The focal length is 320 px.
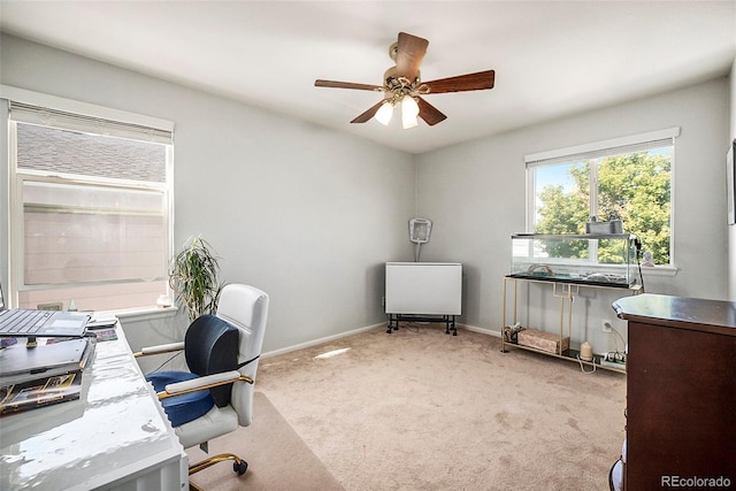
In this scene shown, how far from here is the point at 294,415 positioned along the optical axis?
2.23m

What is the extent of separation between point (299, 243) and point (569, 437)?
282 centimetres

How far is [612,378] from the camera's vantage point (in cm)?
281

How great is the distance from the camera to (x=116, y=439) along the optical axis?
68cm

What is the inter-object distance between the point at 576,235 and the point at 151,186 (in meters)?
3.92

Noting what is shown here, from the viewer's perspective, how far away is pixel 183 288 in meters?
2.56

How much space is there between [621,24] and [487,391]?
2651 mm

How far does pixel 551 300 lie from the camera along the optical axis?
3566 millimetres

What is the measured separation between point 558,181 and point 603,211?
555mm

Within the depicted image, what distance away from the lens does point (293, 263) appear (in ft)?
11.5

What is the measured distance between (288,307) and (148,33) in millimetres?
2523

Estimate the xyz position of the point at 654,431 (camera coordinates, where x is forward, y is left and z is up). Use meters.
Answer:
(1.04, -0.93, -0.60)

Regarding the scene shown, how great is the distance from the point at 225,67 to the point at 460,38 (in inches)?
68.0

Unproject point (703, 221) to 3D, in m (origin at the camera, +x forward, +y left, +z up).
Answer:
(2.69, -2.80, 0.20)

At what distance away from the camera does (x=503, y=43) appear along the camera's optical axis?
2148mm

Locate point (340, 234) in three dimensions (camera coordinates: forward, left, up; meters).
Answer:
(3.98, 0.33, 0.14)

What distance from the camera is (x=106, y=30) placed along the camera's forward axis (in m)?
2.03

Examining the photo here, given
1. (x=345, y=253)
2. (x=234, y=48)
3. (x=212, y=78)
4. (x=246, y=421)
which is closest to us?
(x=246, y=421)

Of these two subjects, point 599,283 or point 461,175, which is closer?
point 599,283

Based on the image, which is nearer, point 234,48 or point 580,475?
point 580,475

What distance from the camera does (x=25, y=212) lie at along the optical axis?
2186 mm

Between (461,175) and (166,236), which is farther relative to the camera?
(461,175)

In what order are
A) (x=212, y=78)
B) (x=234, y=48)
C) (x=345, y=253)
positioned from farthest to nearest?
(x=345, y=253), (x=212, y=78), (x=234, y=48)
